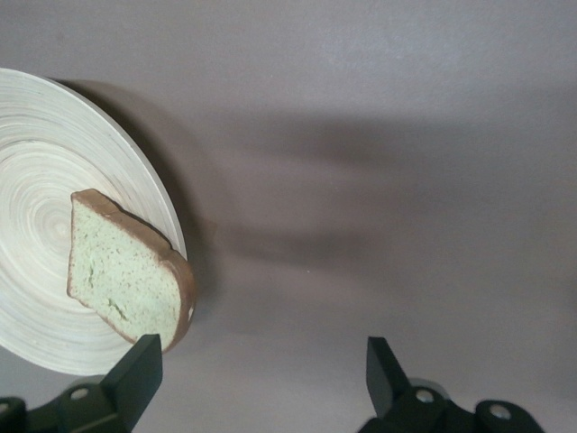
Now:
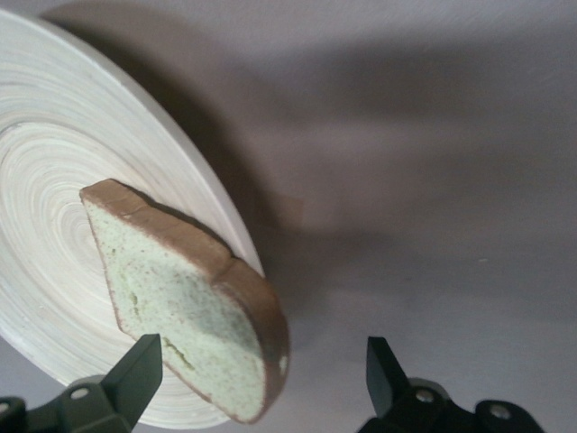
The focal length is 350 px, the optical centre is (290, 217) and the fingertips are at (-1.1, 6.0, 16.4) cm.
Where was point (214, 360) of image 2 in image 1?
[146, 311]
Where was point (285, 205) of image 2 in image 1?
[206, 225]
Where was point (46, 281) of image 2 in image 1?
[3, 253]
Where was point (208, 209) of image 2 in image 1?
[162, 219]
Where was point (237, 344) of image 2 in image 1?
[166, 298]
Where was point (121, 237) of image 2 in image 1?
[97, 228]
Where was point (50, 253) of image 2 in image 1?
[16, 232]
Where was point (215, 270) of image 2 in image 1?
[162, 253]
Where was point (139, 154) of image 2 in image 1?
[122, 180]
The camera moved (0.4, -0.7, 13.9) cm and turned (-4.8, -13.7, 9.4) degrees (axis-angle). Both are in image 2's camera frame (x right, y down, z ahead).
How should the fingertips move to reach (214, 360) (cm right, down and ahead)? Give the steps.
Match in image 1: (146, 311)
Lens distortion: small
Without the rotation = (146, 311) rotated by (4.8, 13.7, -9.4) degrees = (251, 289)
Shift in y = 289 - 360 = -71 px
Pixels from centre = 289 - 217 = 72 px
Depth = (focal length * move down - pixels from centre * move ahead) / shift = (350 * (-0.7) - 72 * 13.9) / (-71) = (-245 - 1000.8) / (-71) = -1245.8 / (-71) = 17.5 cm
Right of the camera = (x - centre x) * depth / focal length = (214 - 290) * 17.5 / 350 = -3.8 cm
Down from the camera = (y - centre y) * depth / focal length = (360 - 217) * 17.5 / 350 = 7.2 cm
Offset = (right, down, depth) - fingertips = (-3.8, 7.2, 17.5) - (-1.1, 6.0, 16.4) = (-2.7, 1.2, 1.1) cm
Is that point where the fingertips would close? maybe
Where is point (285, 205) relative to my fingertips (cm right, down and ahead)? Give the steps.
Match in image 1: (206, 225)
Lens distortion: small
Without the rotation = (206, 225) rotated by (4.8, 13.7, -9.4) degrees = (291, 202)
Shift in x = 291 - 285 = 6 px, too small to triangulate
Depth ≈ 19.3 cm
Right of the camera = (x - centre x) * depth / focal length = (285 - 290) * 19.3 / 350 = -0.3 cm
Down from the camera = (y - centre y) * depth / focal length = (205 - 217) * 19.3 / 350 = -0.7 cm
Offset = (right, down, depth) - fingertips = (-0.3, -0.7, 19.3) - (-1.1, 6.0, 16.4) = (0.8, -6.7, 2.9) cm
Is that point where the fingertips would close? no
